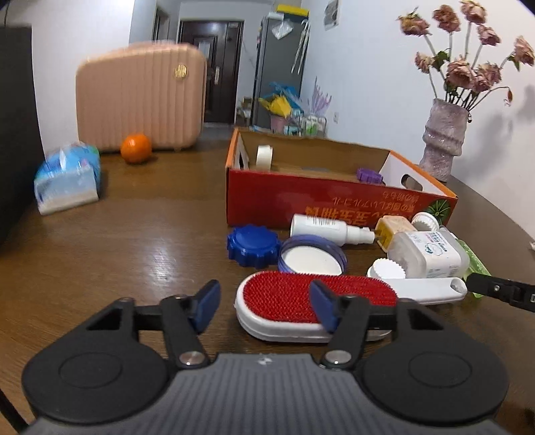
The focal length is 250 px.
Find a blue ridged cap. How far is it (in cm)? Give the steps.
Location: (251, 245)
Opposite edges: (227, 242), (279, 250)
Size in pixels = sqrt((279 - 227)^2 + (250 - 242)^2) = 53 px
Real size ≈ 4.9 cm
Distance = focal length * real size / size in pixels = 250 * 4.9 / 53 = 23.1 cm
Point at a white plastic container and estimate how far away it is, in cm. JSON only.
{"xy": [426, 254], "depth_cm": 20.3}
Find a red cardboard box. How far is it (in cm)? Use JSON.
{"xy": [255, 200], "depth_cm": 26.0}
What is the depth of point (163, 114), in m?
0.440
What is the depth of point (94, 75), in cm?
35.4
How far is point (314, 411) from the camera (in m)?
0.041
